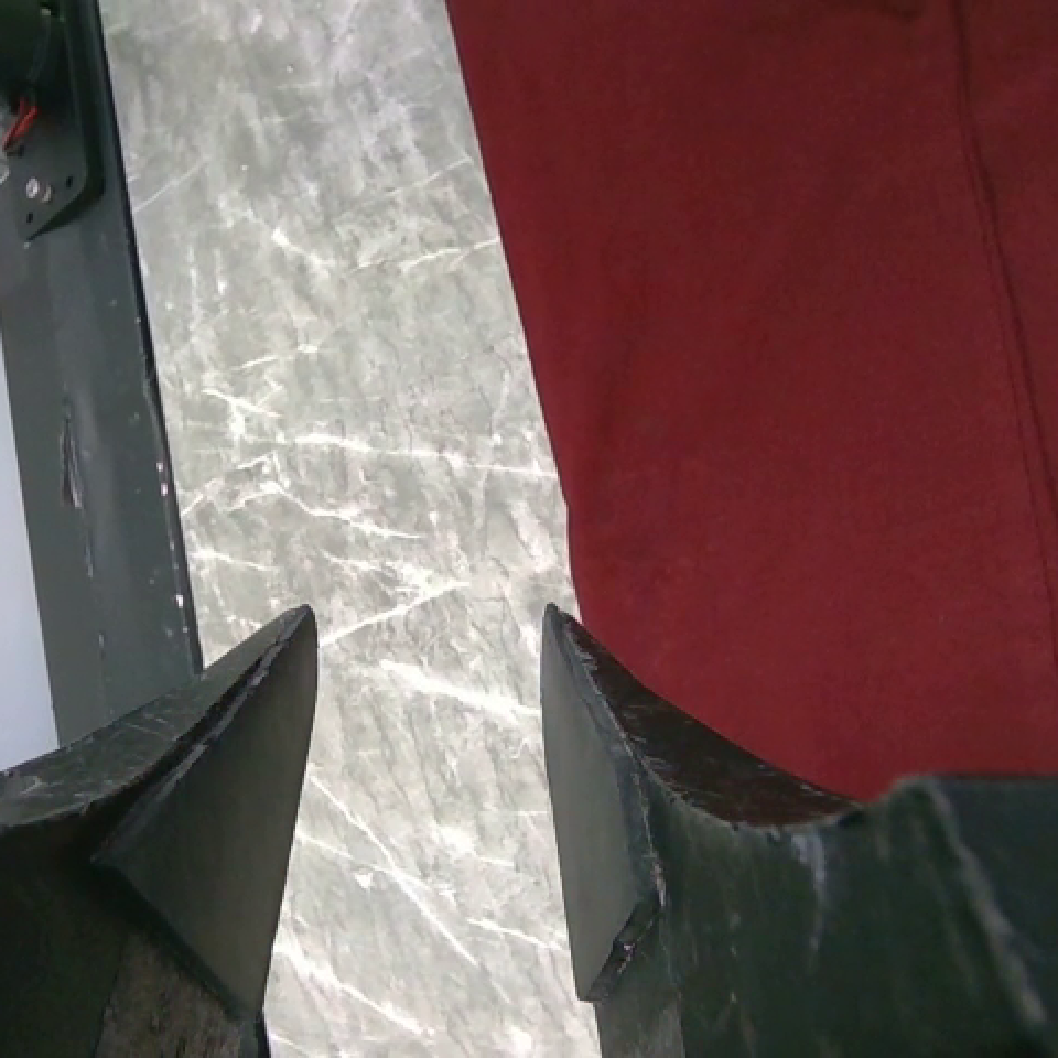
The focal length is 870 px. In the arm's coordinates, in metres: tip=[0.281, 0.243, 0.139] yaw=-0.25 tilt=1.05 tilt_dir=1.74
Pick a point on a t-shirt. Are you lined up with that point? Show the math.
T-shirt: at (792, 331)
Going straight down, the gripper lands at: (690, 600)
Gap right in the image ≈ 0.030 m
Gap up in the image ≈ 0.073 m
Image right, in the arm's axes = (cos(yaw), sin(yaw)) = (cos(-0.25), sin(-0.25)) = (0.969, -0.247)
Image up, in the arm's axes = (-sin(yaw), cos(yaw)) = (0.247, 0.969)
Move = gap right · image right + gap up · image up = 0.030 · (0.969, -0.247) + 0.073 · (0.247, 0.969) = (0.047, 0.063) m
New position = tip + move = (0.281, 0.243) + (0.047, 0.063) = (0.328, 0.306) m
Distance to move = √(0.047² + 0.063²) = 0.079 m
Lined up (within 0.02 m)? 0.079 ≥ 0.02, so no
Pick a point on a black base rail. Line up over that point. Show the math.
Black base rail: at (89, 441)
Going straight down, the gripper lands at: (690, 600)
Gap right in the image ≈ -0.310 m
Gap up in the image ≈ 0.070 m
Image right, in the arm's axes = (cos(yaw), sin(yaw)) = (cos(-0.25), sin(-0.25)) = (0.969, -0.247)
Image up, in the arm's axes = (-sin(yaw), cos(yaw)) = (0.247, 0.969)
Move = gap right · image right + gap up · image up = -0.310 · (0.969, -0.247) + 0.070 · (0.247, 0.969) = (-0.283, 0.144) m
New position = tip + move = (0.281, 0.243) + (-0.283, 0.144) = (-0.002, 0.387) m
Distance to move = √((-0.283)² + 0.144²) = 0.318 m
Lined up already (within 0.02 m)? 0.318 ≥ 0.02, so no
